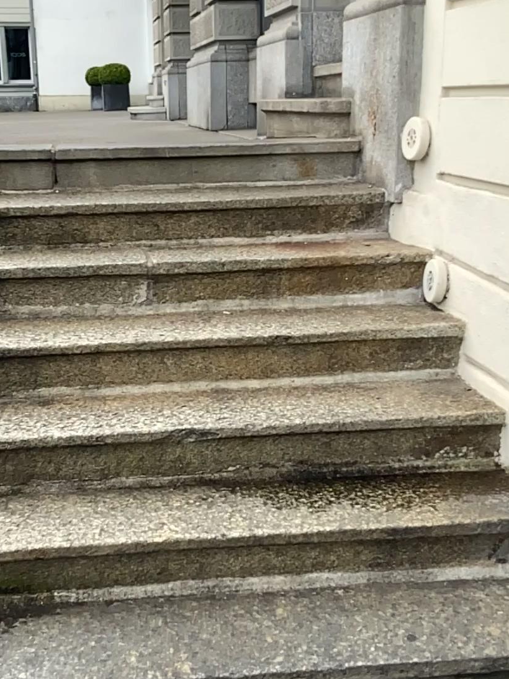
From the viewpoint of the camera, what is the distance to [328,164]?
4.14m

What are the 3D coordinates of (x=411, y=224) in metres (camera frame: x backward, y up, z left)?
(-3.71, 0.42, -0.58)

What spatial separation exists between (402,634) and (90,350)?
130cm

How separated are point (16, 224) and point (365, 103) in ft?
4.90

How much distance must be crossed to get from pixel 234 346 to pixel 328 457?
0.55 m

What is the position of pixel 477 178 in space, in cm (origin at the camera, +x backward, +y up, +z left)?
(-305, 49, -67)

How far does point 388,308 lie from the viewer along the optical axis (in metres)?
3.27

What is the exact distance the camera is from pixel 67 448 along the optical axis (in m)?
2.75

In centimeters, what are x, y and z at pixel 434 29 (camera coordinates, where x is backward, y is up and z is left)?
(-334, 103, -60)

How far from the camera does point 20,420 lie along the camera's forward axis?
2768 millimetres

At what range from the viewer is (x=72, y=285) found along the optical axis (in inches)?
129

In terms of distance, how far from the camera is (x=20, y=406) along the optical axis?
2.82m

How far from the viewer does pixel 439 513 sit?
2600mm

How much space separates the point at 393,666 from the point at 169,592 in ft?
1.88

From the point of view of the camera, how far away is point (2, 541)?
2511mm

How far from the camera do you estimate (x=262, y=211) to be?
3.77m
